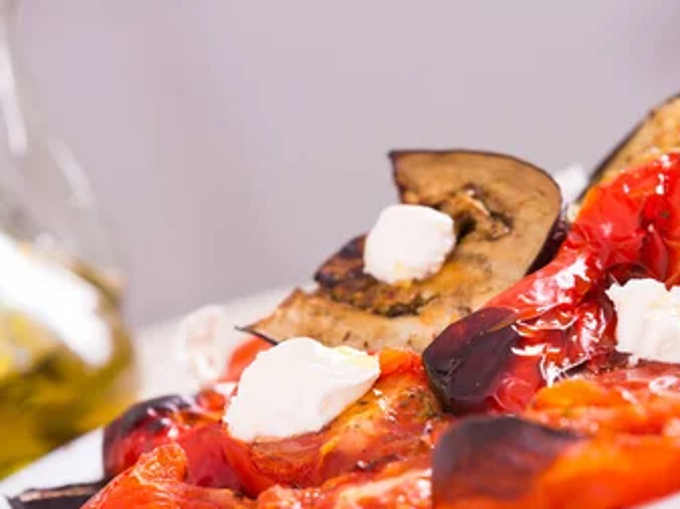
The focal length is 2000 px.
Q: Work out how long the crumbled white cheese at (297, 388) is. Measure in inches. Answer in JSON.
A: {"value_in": 1.4}
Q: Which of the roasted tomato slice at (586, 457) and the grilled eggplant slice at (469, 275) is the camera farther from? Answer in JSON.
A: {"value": "grilled eggplant slice"}
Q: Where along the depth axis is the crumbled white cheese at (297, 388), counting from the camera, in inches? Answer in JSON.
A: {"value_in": 16.6}
